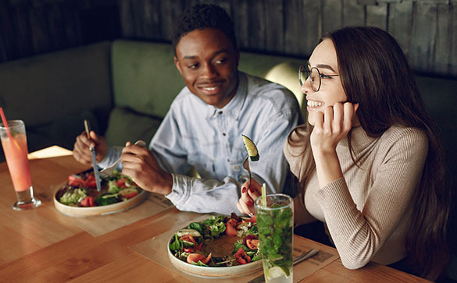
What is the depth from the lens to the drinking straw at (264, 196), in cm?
104.5
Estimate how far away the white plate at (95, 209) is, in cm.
162.2
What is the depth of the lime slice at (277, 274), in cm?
108.1
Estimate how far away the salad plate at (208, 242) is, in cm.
132.5
